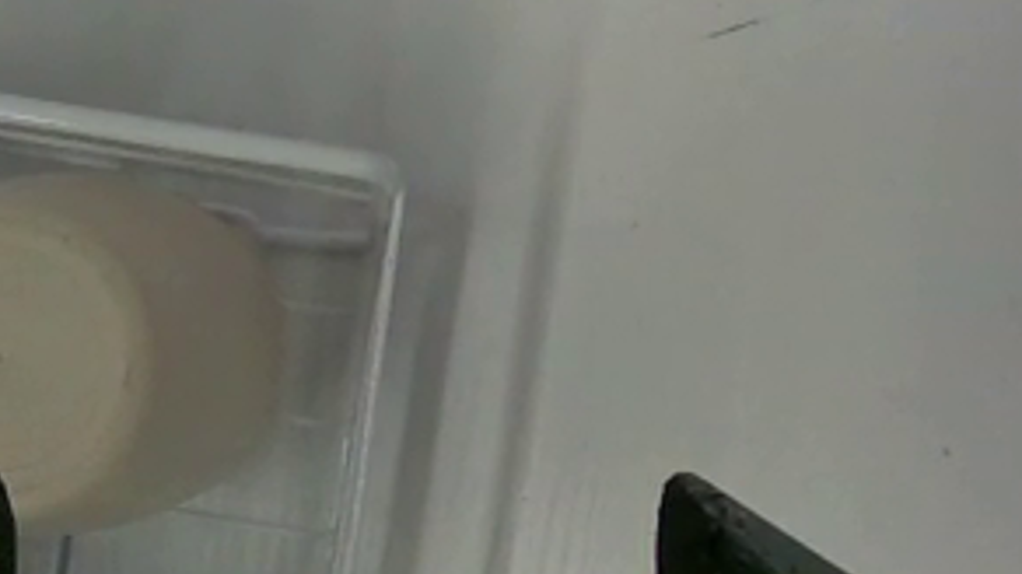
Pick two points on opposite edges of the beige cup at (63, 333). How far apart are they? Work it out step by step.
Actual span ≈ 5.9 cm
Endpoints: (63, 176), (63, 530)
Span in pixels = 530 - 176 = 354 px
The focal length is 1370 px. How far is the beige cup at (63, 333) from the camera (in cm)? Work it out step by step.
Distance = focal length * actual span / span in pixels = 1370 * 5.9 / 354 = 22.8 cm
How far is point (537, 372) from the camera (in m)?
0.367
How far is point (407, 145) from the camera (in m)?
0.370
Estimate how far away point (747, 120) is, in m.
0.368
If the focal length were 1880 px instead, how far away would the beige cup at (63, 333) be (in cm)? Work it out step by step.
Distance = focal length * actual span / span in pixels = 1880 * 5.9 / 354 = 31.3 cm
